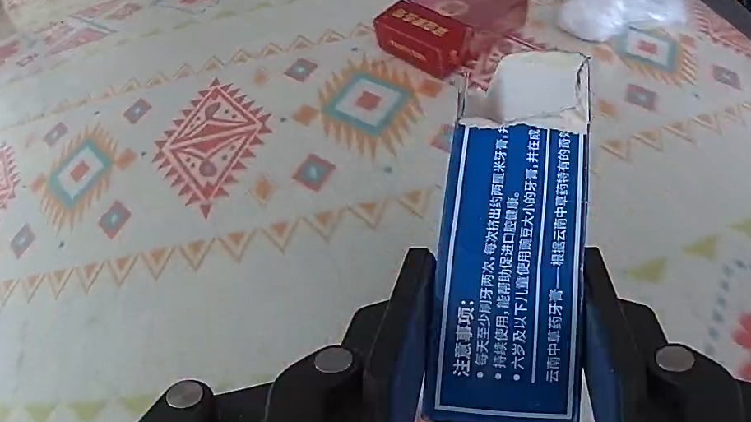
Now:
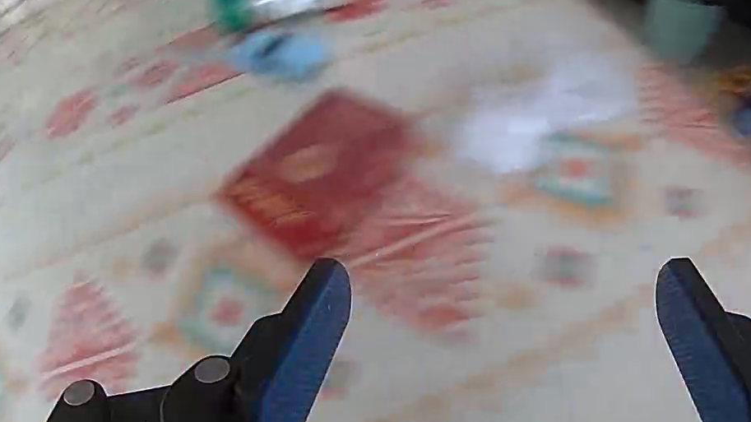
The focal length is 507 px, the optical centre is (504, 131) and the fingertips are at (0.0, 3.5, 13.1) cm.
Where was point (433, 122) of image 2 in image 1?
[538, 10]
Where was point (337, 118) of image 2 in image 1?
out of view
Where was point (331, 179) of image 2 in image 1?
[470, 18]
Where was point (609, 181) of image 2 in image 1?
[670, 57]
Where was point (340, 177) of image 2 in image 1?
[476, 18]
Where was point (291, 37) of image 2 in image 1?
out of view
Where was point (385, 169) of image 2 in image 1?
[509, 21]
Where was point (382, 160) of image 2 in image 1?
[508, 14]
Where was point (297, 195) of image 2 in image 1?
[446, 21]
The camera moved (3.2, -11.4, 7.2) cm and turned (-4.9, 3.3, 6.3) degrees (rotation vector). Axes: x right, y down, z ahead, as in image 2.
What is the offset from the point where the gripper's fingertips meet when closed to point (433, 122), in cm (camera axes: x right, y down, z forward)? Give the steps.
Match in image 1: (538, 10)
Lens distortion: small
With the camera's turn undone = (538, 10) rotated by (4.9, -3.3, -6.3) degrees = (493, -38)
Parallax in y = -38 - 122 = -160 px
Pixels from centre = -38 - 131 = -169 px
Depth = (focal length * move down - pixels from centre * move ahead) / parallax = (507 * (-11.4) - (-169) * 7.2) / (-160) = (-5779.8 - (-1216.8)) / (-160) = -4563 / (-160) = 28.5 cm
Right of the camera = (x - centre x) * depth / focal length = (433 - 504) * 28.5 / 507 = -4.0 cm
Down from the camera = (y - centre y) * depth / focal length = (122 - 131) * 28.5 / 507 = -0.5 cm
From the fingertips = (right, down, depth) - fingertips = (-4.0, -0.5, 28.5) - (0.0, 3.5, 13.1) = (-4.0, -4.0, 15.4) cm
If I closed now, would that point be between the fingertips? no
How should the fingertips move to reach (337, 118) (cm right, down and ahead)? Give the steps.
Match in image 1: out of view, so can't triangulate
Estimated depth: about 24.8 cm
Right of the camera: about -8.5 cm
Down from the camera: about -0.7 cm
From the fingertips = (right, down, depth) - fingertips = (-8.5, -0.7, 24.8) - (0.0, 3.5, 13.1) = (-8.5, -4.2, 11.7) cm
If I closed now, would that point be between the fingertips? no
